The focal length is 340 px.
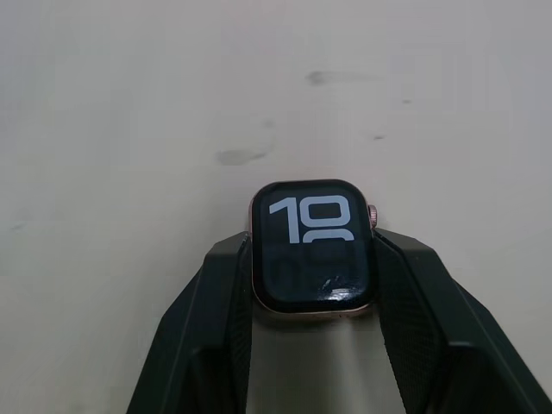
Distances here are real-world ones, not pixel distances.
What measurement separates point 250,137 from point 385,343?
3.65 inches

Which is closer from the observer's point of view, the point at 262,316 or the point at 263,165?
the point at 262,316

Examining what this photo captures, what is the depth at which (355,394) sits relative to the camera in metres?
0.089

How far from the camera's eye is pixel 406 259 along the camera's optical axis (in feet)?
0.247

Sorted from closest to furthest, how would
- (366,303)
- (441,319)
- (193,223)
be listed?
(441,319) → (366,303) → (193,223)

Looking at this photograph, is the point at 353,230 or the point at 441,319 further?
the point at 353,230

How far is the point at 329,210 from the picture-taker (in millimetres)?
99

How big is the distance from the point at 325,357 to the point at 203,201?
2.66 inches

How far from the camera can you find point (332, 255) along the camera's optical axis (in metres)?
0.092

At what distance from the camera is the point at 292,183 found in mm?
106

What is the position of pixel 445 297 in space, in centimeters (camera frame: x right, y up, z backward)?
(3.2, -1.7, -6.3)

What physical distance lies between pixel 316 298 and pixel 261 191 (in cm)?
3.7

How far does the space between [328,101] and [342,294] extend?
0.301ft

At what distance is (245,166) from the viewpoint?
13.3 cm

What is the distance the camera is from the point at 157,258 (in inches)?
4.52

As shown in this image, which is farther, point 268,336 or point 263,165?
point 263,165

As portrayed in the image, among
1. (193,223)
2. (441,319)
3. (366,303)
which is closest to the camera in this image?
(441,319)

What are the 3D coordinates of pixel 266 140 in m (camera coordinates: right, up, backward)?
(-0.003, 0.027, -0.139)

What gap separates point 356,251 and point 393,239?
0.035 ft

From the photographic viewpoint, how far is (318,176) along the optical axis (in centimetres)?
12.8

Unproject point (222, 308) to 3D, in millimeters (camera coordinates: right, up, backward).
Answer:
(-10, -19, -64)

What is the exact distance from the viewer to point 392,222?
11.7 centimetres

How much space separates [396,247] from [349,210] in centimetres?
2.1
